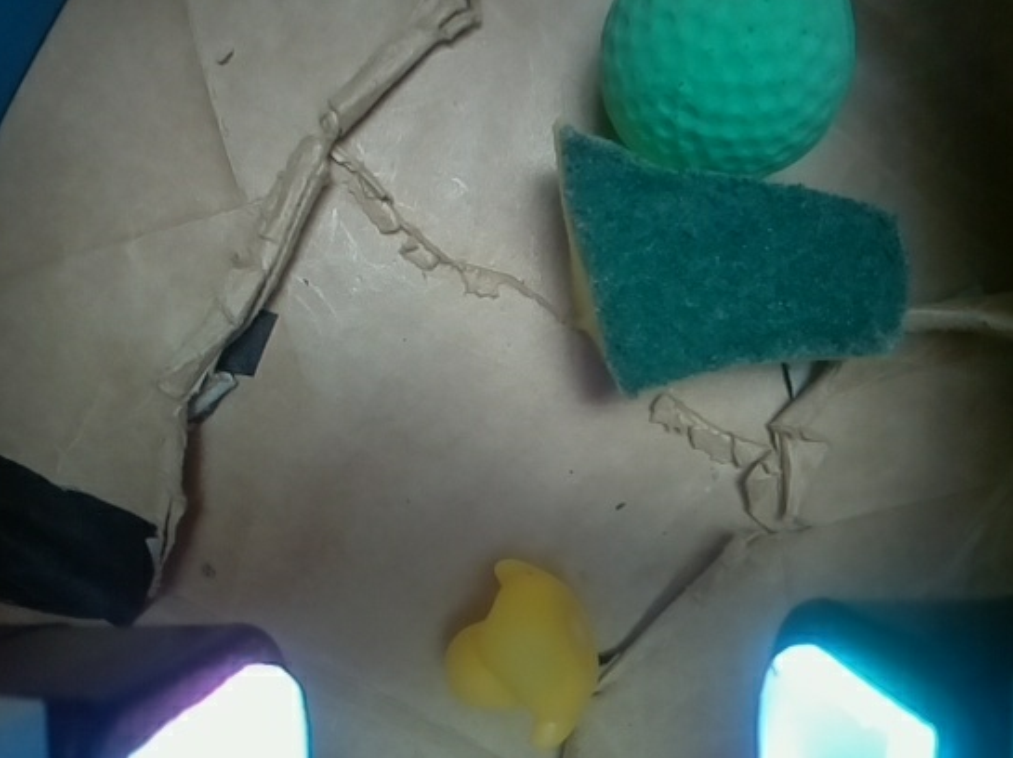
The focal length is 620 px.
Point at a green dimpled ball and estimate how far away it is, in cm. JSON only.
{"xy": [729, 77], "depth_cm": 8.2}
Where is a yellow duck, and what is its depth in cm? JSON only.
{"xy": [525, 656], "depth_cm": 11.2}
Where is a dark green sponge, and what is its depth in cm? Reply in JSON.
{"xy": [736, 283], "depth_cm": 9.5}
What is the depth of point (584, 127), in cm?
11.6
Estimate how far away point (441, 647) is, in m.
0.13
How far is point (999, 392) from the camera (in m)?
0.12
